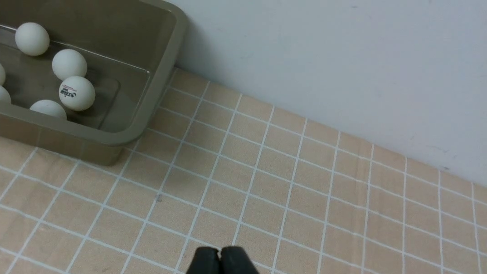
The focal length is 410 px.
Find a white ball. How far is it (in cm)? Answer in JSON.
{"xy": [32, 37], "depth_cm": 49.8}
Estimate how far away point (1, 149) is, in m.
0.443
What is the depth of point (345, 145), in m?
0.551
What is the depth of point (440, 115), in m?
0.502
